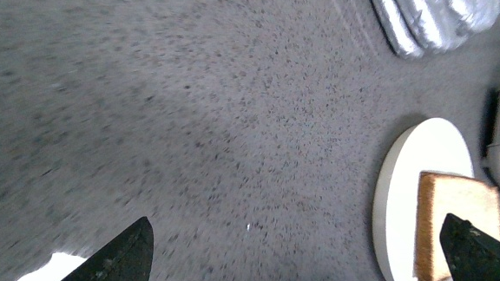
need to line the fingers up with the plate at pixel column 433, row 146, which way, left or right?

Right

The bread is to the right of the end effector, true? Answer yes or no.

Yes

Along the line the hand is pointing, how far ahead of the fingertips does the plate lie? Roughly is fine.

Around 25 centimetres

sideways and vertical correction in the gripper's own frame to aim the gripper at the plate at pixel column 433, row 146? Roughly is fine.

Right by 17 centimetres and down by 10 centimetres

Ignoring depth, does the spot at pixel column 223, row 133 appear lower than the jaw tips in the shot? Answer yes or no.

No

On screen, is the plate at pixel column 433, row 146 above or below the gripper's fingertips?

Above

